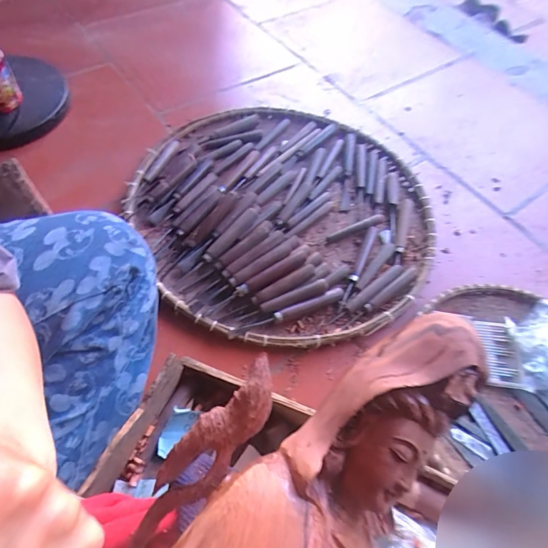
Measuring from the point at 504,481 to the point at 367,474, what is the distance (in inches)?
8.75

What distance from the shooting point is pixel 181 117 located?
775 millimetres

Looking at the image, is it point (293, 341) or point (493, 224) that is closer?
point (293, 341)

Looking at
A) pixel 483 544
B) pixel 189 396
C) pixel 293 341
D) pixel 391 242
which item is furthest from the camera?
pixel 391 242

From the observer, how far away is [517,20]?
97.3 cm

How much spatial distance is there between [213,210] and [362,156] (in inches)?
12.56

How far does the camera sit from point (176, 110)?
779 mm

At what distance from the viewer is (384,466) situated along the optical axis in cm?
21.6

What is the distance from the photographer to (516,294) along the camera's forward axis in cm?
59.6

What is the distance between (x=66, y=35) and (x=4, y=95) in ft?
1.056

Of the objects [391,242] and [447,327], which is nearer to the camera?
[447,327]

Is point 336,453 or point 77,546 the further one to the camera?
point 336,453

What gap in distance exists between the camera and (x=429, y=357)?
22.9 centimetres

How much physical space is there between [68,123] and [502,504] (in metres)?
0.909

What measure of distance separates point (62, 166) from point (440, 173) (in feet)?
2.420

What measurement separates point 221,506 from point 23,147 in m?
0.782

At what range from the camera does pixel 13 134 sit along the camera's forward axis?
0.703m

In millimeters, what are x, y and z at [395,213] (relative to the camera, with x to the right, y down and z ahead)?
(213, -106, 672)

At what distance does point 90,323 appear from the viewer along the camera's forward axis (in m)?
0.390

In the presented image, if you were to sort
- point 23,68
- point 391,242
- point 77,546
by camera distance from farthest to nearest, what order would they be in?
point 23,68, point 391,242, point 77,546

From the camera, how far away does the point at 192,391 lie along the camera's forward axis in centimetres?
46.3

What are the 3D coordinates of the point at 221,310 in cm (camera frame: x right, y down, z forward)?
(-7.7, 5.4, 56.6)

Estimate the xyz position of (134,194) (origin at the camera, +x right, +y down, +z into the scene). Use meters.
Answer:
(-0.236, -0.135, 0.648)
